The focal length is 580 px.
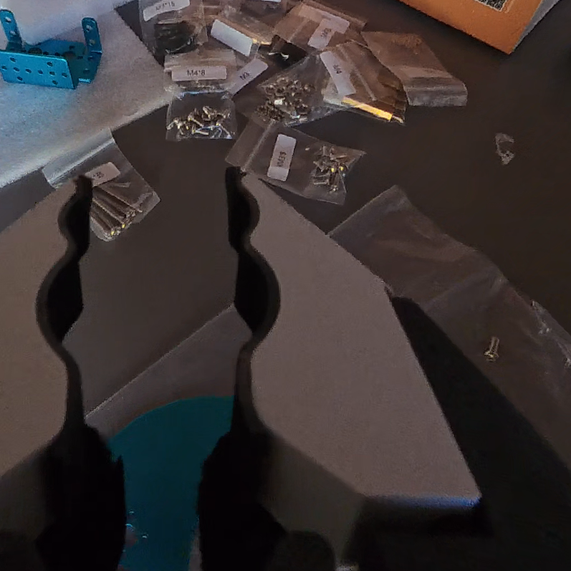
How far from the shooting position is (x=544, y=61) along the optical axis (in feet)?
1.167

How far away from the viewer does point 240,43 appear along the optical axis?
0.323 m

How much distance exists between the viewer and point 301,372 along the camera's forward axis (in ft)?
0.275

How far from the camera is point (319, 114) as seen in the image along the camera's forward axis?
31.5 cm

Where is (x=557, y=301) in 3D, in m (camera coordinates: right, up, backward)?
(0.115, -0.004, -0.293)

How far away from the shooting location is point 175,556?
0.736 ft

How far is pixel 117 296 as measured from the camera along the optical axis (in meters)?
0.262

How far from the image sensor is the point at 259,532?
0.233m

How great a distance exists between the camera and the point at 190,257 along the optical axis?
0.275 metres

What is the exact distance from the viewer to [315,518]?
7.3cm
